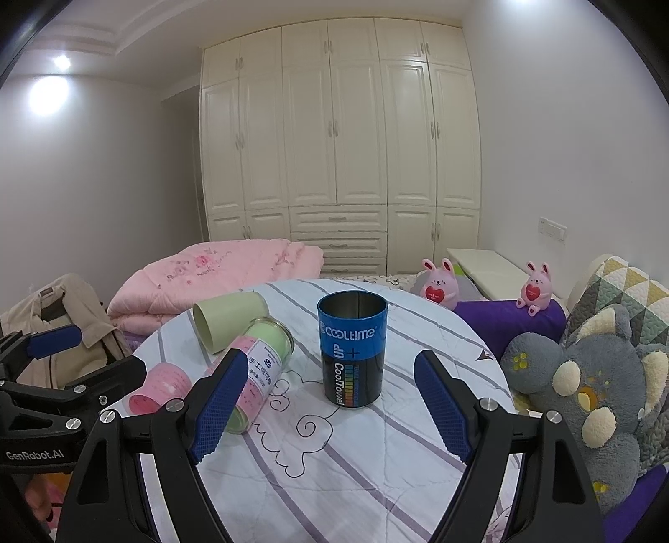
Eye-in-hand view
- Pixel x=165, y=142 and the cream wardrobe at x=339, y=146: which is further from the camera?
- pixel x=165, y=142
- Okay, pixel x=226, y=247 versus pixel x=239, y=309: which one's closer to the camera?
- pixel x=239, y=309
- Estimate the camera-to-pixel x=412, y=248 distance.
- 6.6 ft
